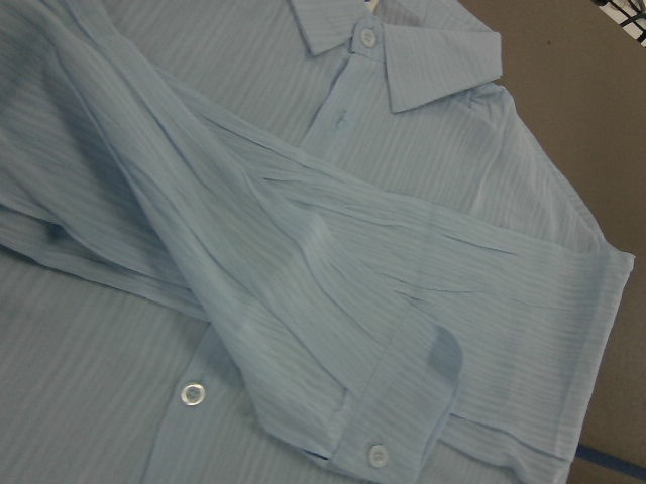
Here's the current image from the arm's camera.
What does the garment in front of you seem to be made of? It seems to be made of a thin, lightly crinkled woven fabric.
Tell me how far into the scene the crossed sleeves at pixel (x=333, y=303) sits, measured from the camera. 280 millimetres
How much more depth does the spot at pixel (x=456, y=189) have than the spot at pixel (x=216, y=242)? 80 millimetres
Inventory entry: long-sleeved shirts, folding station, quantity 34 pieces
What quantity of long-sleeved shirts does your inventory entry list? 34 pieces
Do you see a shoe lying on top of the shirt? No, there isn't one.
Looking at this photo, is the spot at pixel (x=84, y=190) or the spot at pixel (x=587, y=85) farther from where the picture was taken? the spot at pixel (x=587, y=85)
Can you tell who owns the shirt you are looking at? No, I can't tell who owns it from the photo.
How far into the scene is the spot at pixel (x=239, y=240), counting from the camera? 264 millimetres
